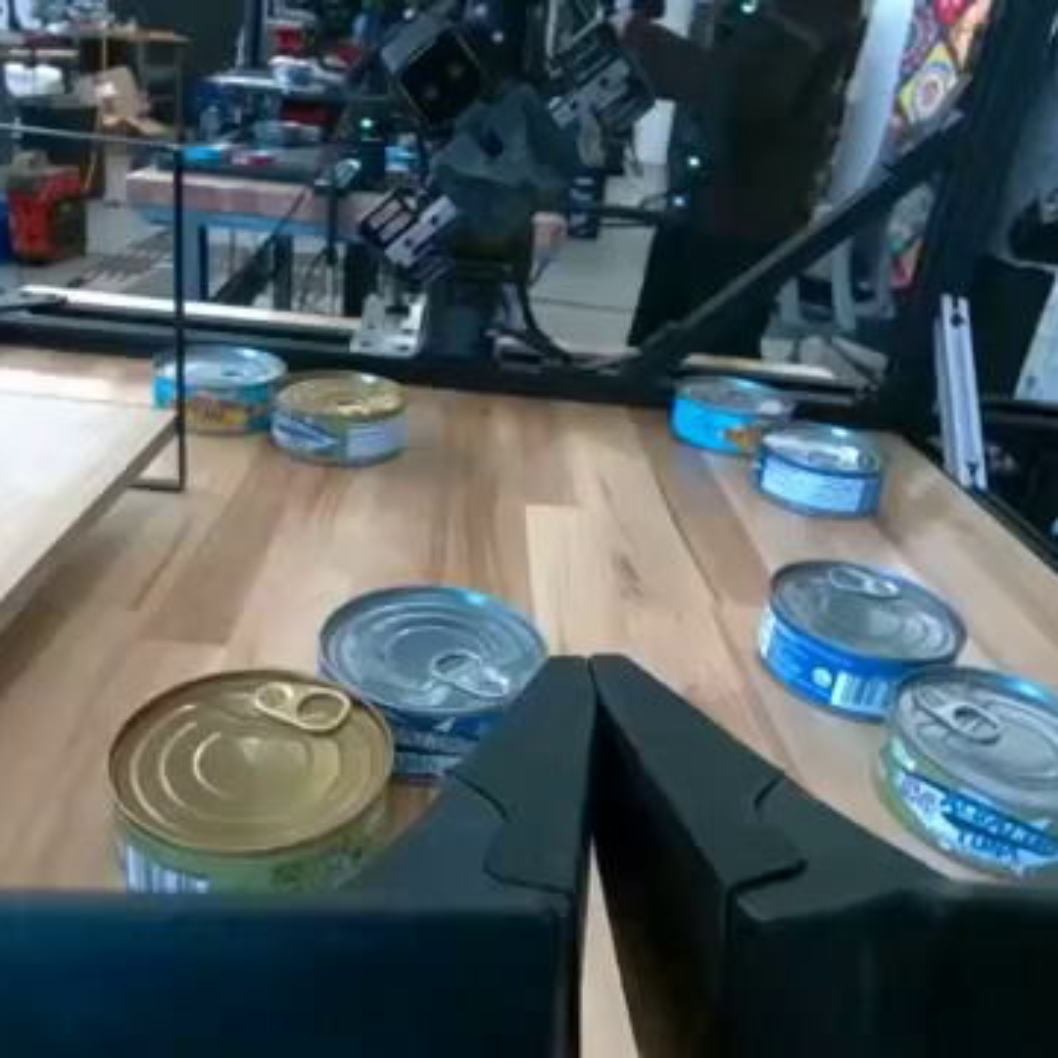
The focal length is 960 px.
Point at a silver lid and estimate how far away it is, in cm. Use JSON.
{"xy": [1027, 750], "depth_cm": 34.1}
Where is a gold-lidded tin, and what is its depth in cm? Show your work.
Location: (251, 753)
Edge pixels: (113, 781), (386, 781)
Span in pixels = 386 − 113 = 273 px
Physical span ≈ 7.9 cm
Distance = focal length × physical span ÷ span in pixels = 960 × 7.9 ÷ 273 = 27.8 cm
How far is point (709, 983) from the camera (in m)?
0.064
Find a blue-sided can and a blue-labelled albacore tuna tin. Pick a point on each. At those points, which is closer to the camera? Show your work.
Blue-sided can: at (727, 409), depth ≈ 67.5 cm
Blue-labelled albacore tuna tin: at (859, 627), depth ≈ 41.1 cm
Comparison: 41.1 < 67.5
Answer: blue-labelled albacore tuna tin
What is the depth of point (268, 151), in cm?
196.0
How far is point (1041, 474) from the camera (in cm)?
78.3
